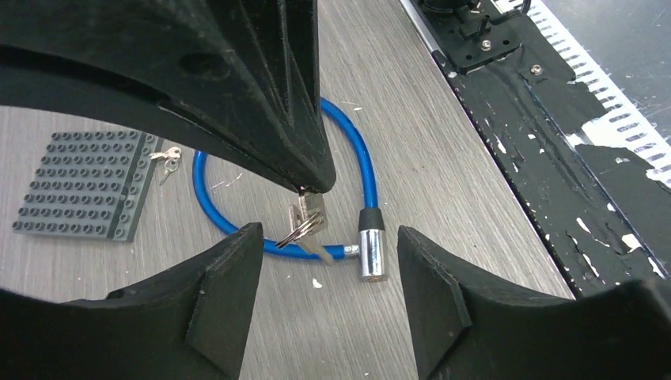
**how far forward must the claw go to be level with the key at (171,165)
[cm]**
In the gripper's forward direction, the gap from the tips to the key at (171,165) measures 19.0 cm.

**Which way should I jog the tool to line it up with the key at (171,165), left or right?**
In this image, the key at (171,165) sits on the gripper's left.

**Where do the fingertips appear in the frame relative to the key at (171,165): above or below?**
The fingertips appear below the key at (171,165) in the frame.

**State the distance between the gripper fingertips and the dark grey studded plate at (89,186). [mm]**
The dark grey studded plate at (89,186) lies roughly 353 mm from the fingertips.

